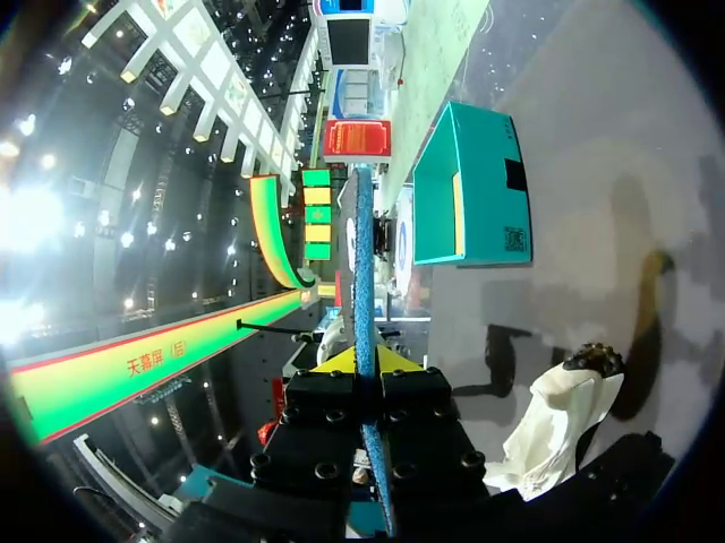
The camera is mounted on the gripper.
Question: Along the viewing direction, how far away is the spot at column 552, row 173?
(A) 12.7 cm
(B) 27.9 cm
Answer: (B) 27.9 cm

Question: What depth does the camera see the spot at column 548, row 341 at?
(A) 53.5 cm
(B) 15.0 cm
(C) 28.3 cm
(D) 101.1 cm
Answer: (C) 28.3 cm

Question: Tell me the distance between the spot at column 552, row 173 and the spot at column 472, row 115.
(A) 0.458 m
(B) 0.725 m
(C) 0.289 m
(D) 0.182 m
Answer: (D) 0.182 m

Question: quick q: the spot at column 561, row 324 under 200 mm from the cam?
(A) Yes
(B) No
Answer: (B) No

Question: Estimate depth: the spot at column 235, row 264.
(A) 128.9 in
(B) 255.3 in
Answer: (B) 255.3 in

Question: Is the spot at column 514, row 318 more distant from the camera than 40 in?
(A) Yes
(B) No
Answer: (B) No

